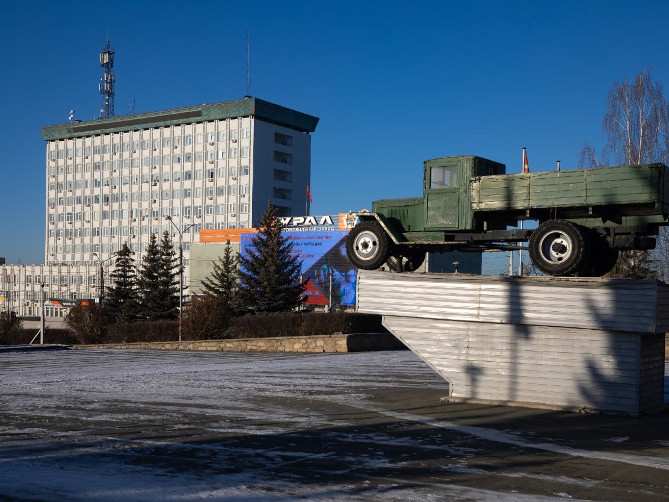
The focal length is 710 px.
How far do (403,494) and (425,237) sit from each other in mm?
7586

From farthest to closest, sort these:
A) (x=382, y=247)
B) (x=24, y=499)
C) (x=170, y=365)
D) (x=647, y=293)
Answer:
1. (x=170, y=365)
2. (x=382, y=247)
3. (x=647, y=293)
4. (x=24, y=499)

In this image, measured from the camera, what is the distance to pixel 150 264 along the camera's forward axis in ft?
179

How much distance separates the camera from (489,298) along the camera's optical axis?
13.3 m

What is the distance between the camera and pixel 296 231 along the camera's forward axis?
78815 mm

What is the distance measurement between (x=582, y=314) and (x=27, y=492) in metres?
9.20

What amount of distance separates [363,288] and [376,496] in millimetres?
7329

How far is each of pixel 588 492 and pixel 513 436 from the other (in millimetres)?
3077

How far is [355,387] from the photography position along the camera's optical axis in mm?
16268

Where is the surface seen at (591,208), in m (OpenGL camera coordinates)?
(4.45, 0.73, -12.43)

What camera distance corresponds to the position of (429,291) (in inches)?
548

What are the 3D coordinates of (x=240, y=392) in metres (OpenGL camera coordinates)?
(-2.01, -3.03, -15.23)

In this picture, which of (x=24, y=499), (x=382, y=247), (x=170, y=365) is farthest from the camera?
(x=170, y=365)

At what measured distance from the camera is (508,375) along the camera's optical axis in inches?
529

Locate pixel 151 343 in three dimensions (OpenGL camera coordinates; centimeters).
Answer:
(-970, -489, -3765)

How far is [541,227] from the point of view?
41.5ft

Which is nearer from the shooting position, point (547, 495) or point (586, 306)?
point (547, 495)

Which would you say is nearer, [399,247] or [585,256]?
[585,256]

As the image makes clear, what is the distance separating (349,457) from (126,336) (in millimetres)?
37603

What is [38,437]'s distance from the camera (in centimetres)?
1002

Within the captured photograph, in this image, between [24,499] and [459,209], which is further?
[459,209]

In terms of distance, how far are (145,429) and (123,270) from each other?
1852 inches

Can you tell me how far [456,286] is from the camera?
1359 cm
